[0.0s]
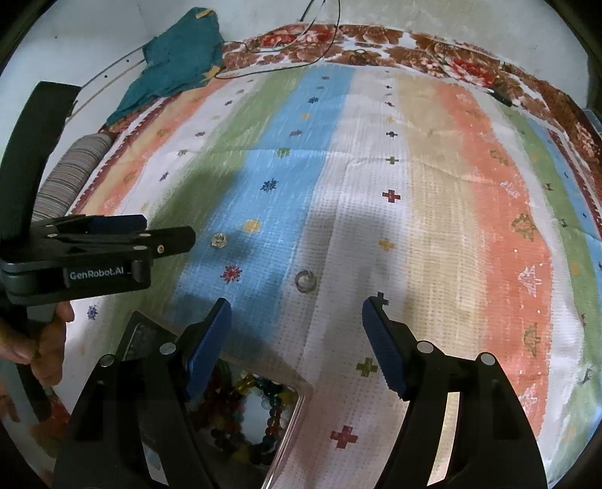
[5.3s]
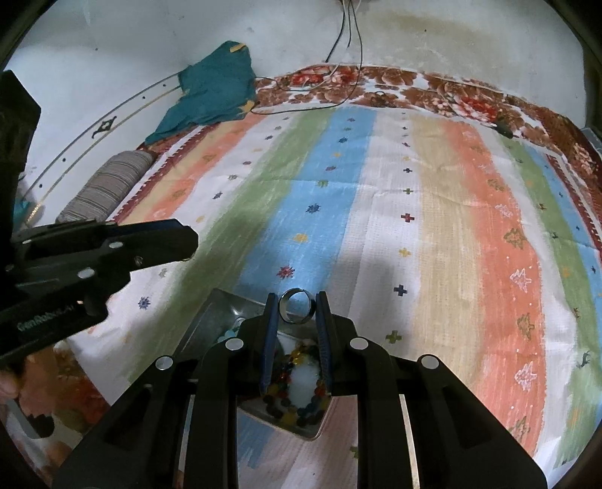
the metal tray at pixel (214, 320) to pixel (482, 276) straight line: 12.7 in
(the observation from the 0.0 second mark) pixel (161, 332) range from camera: 5.4 in
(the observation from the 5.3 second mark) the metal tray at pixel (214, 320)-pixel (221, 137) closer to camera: the metal tray at pixel (214, 320)
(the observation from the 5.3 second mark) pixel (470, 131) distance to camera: 17.6 in
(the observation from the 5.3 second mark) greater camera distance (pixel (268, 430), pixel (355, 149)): pixel (355, 149)
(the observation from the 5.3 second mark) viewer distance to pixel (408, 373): 2.6 in
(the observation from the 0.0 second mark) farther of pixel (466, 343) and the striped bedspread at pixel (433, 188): the striped bedspread at pixel (433, 188)
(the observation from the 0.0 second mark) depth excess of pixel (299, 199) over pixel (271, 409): 4.0 in
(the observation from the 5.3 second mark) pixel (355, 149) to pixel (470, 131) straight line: 14.6 in
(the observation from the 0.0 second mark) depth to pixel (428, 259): 7.7 in
